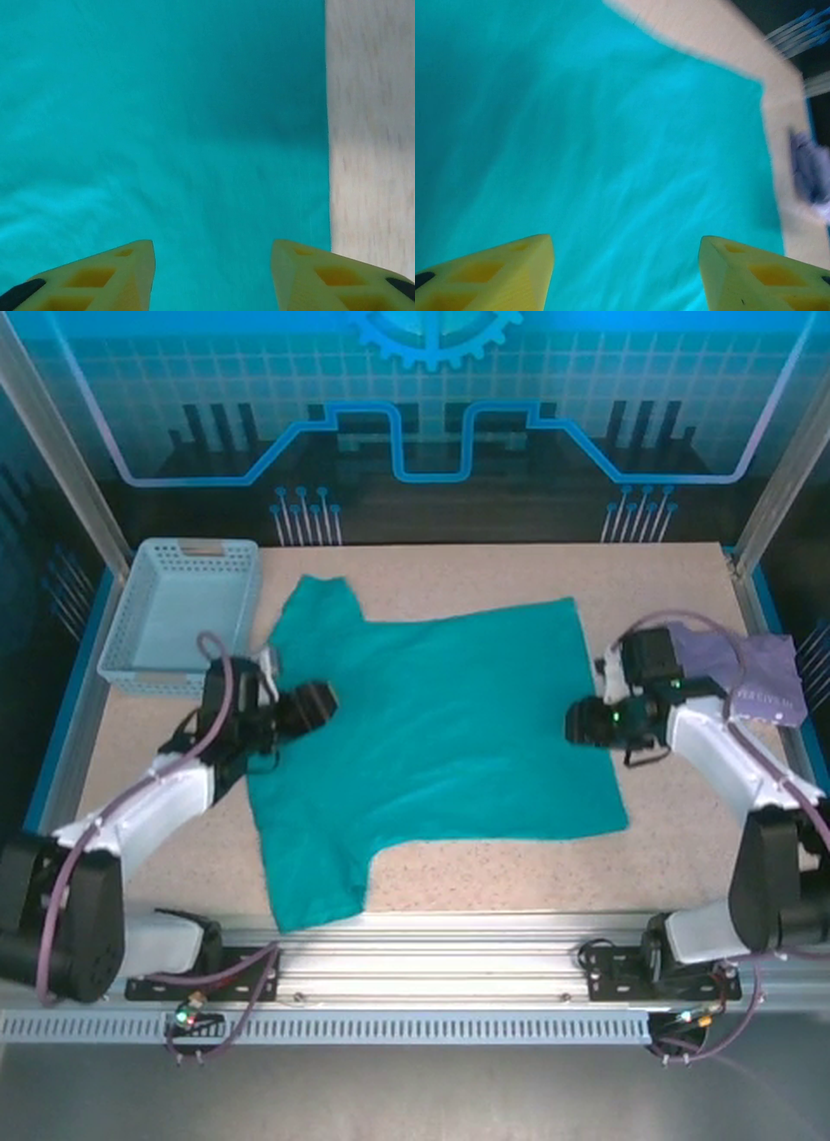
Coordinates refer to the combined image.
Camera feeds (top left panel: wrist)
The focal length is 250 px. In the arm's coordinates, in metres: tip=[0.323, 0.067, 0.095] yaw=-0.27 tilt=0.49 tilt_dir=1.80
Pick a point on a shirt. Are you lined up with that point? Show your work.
Shirt: at (162, 130)
Where the gripper would land: (241, 204)
Error right in the picture ≈ -0.057 m
Error up in the picture ≈ 0.052 m
Picture right, in the arm's axes = (cos(yaw), sin(yaw)) = (cos(-0.27), sin(-0.27)) = (0.964, -0.267)
Picture up, in the arm's axes = (-sin(yaw), cos(yaw)) = (0.267, 0.964)
Move = error right * picture right + error up * picture up = -0.057 * (0.964, -0.267) + 0.052 * (0.267, 0.964) = (-0.041, 0.065) m
New position = tip + move = (0.323, 0.067) + (-0.041, 0.065) = (0.282, 0.132) m
Length of the move = sqrt((-0.041)^2 + 0.065^2) = 0.077 m
Lined up (within 0.02 m)? 0.077 >= 0.02, so no
